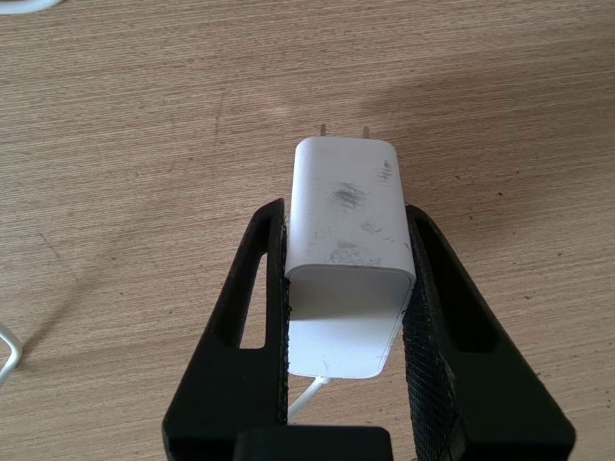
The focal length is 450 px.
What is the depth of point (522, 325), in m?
0.190
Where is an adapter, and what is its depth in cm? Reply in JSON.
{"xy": [345, 202], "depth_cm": 11.3}
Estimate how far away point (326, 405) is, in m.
0.193
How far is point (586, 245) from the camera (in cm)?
17.6
